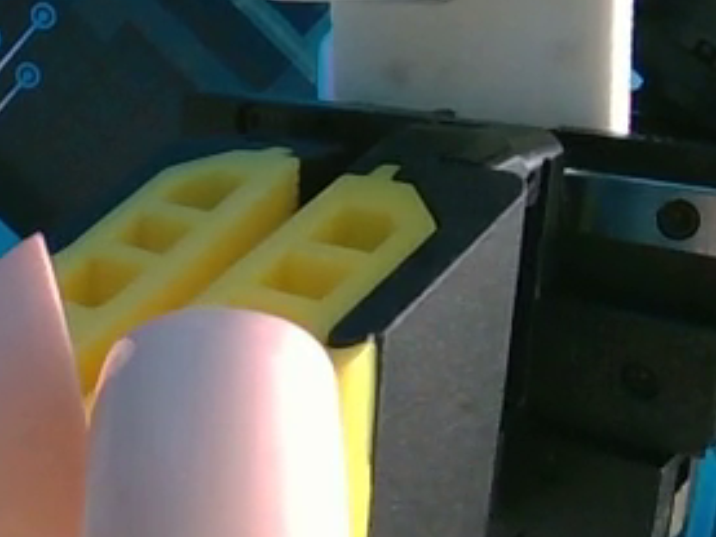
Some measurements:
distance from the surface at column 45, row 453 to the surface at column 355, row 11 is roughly 10.8 centimetres
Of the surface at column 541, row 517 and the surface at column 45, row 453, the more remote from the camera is the surface at column 541, row 517.
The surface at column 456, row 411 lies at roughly 12.6 centimetres from the camera.
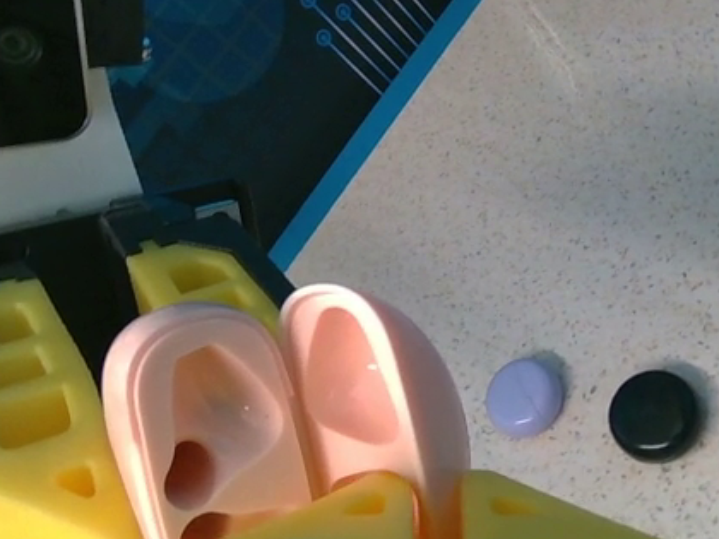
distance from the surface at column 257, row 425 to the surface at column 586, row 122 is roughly 47.6 centimetres
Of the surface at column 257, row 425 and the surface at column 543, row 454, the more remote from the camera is the surface at column 543, row 454.
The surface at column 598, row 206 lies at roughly 45.4 centimetres from the camera.
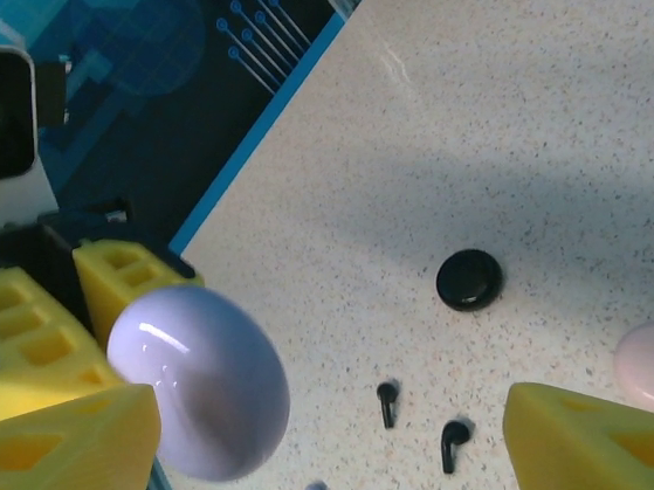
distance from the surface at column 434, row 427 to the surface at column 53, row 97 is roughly 29.0 centimetres
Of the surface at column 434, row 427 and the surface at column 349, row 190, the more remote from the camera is the surface at column 349, row 190.
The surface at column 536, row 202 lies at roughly 35.2 centimetres from the camera.
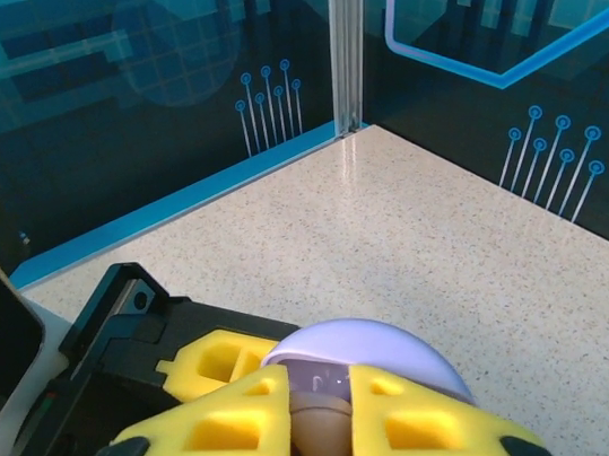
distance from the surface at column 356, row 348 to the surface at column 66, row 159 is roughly 60.5 centimetres
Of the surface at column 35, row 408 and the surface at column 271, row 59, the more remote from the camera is the surface at column 271, row 59.
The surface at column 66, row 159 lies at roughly 58.9 centimetres from the camera.
